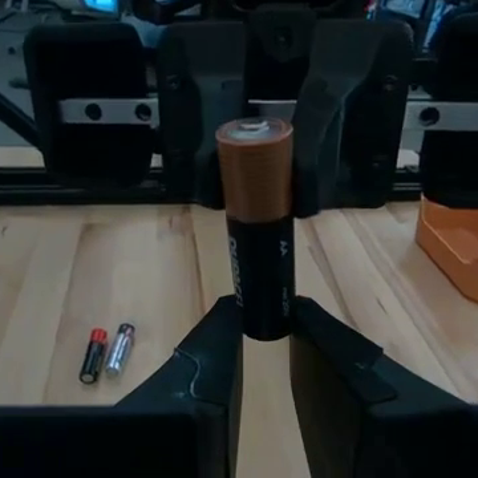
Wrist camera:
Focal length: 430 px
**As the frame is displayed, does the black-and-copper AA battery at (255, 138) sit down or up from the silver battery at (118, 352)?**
up

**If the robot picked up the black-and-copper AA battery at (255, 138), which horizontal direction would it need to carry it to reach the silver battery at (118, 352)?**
left

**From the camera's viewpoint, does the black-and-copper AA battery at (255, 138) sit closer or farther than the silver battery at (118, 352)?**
closer

